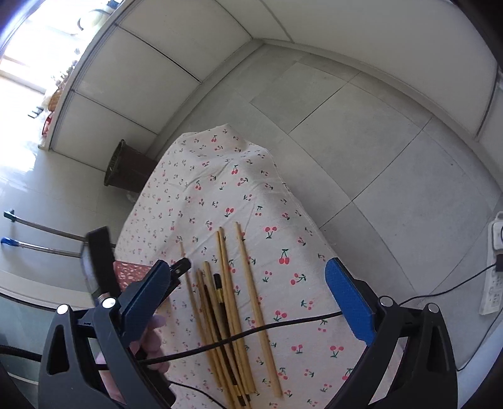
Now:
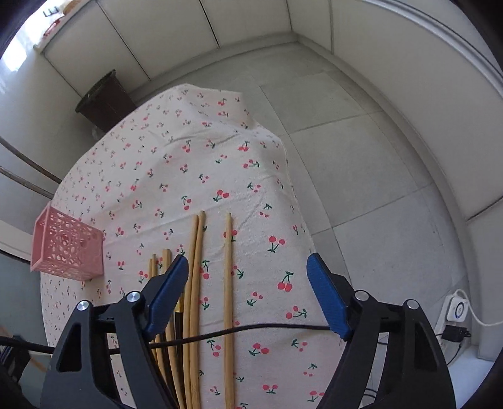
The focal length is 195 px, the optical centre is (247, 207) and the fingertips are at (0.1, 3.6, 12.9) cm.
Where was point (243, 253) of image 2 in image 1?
[251, 246]
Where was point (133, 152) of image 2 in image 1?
[164, 203]
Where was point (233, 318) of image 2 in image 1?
[257, 295]
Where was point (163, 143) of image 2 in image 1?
[181, 189]
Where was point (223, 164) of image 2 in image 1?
[224, 189]
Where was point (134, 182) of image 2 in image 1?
[171, 224]
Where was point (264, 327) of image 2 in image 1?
[278, 295]
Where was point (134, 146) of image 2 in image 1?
[163, 198]
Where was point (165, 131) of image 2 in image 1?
[180, 180]
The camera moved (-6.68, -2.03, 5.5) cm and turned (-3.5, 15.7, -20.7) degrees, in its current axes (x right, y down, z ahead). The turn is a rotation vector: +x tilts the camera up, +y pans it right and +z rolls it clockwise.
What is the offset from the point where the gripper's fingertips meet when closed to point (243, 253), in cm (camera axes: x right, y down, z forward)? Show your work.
In image 1: (251, 246)
Lens distortion: small
With the camera's turn undone = (251, 246) rotated by (3.5, -15.7, 20.7) degrees = (185, 224)
Parallax in x = 185 - 243 = -58 px
Pixels from centre = 185 - 247 = -62 px
Depth = (focal length * move right - pixels from centre * move ahead) / parallax = (195 * (-6.68) - (-62) * 5.5) / (-58) = (-1302.6 - (-341)) / (-58) = -961.6 / (-58) = 16.6 cm
Right of the camera = (x - centre x) * depth / focal length = (243 - 247) * 16.6 / 195 = -0.3 cm
Down from the camera = (y - centre y) * depth / focal length = (253 - 207) * 16.6 / 195 = 3.9 cm
From the fingertips = (right, down, depth) - fingertips = (-0.3, 3.9, 16.6) - (0.1, 3.6, 12.9) = (-0.4, 0.3, 3.7) cm
Between the fingers? no
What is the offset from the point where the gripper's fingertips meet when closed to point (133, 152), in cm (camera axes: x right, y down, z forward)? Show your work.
In image 1: (164, 203)
Lens distortion: too large to triangulate
Depth ≈ 25.7 cm
Right of the camera ≈ -17.9 cm
Down from the camera ≈ -8.6 cm
From the fingertips = (right, down, depth) - fingertips = (-17.9, -8.6, 25.7) - (0.1, 3.6, 12.9) = (-18.0, -12.2, 12.8) cm
Between the fingers? no
